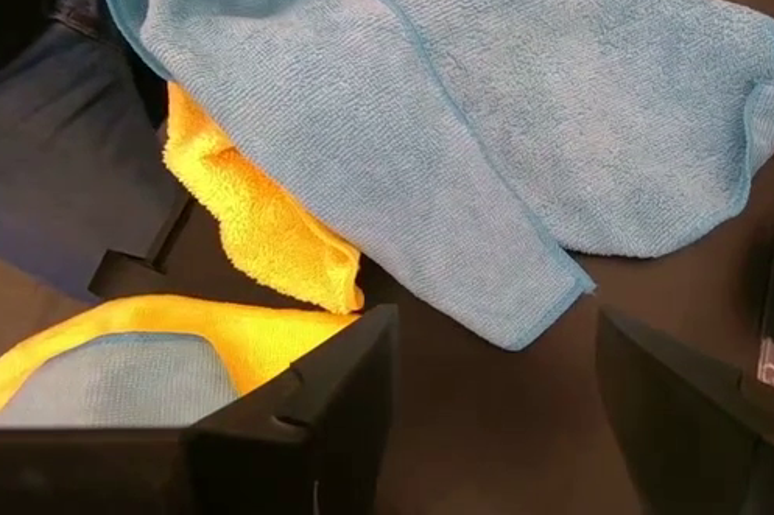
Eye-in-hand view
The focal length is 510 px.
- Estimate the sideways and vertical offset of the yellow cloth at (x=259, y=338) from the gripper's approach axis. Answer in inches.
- Left: 4.3 inches; down: 3.2 inches.
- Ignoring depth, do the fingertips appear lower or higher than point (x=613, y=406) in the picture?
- Higher.
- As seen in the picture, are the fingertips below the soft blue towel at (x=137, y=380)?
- No.
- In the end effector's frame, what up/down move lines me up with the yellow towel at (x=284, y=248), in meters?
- Down: 0.037 meters.
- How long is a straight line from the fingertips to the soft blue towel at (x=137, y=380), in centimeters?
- 18.8 centimeters.
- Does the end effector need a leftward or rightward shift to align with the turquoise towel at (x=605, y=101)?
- Right.
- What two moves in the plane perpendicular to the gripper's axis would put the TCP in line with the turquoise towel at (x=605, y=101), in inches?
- Right: 2.6 inches; up: 1.2 inches.
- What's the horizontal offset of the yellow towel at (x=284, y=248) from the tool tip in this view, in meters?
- Left: 0.095 meters.
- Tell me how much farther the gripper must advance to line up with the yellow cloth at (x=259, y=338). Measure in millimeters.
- 126 millimeters.
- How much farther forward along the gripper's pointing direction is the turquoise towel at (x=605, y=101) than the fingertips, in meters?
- 0.167 meters.
